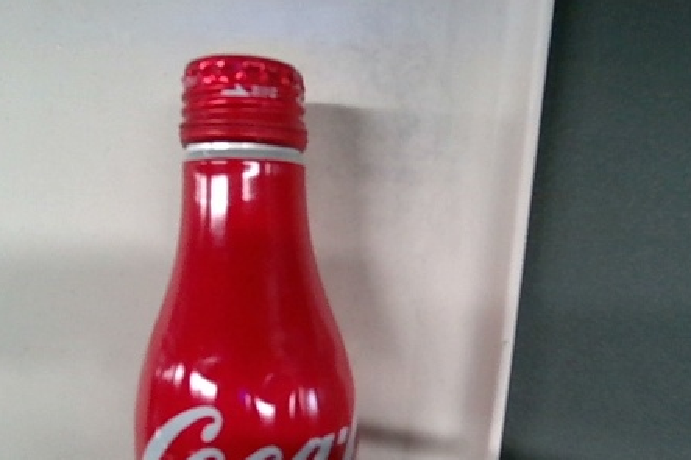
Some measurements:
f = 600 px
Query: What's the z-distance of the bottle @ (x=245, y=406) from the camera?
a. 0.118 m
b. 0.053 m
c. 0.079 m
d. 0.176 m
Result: a. 0.118 m
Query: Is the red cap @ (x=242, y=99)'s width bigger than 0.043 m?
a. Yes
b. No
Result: b. No
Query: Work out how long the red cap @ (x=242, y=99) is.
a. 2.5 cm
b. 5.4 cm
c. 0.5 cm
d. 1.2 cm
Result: a. 2.5 cm
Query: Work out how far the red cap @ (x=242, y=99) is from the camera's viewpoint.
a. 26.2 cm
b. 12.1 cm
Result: b. 12.1 cm
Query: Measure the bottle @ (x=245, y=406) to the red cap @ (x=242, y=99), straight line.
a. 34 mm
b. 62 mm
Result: b. 62 mm
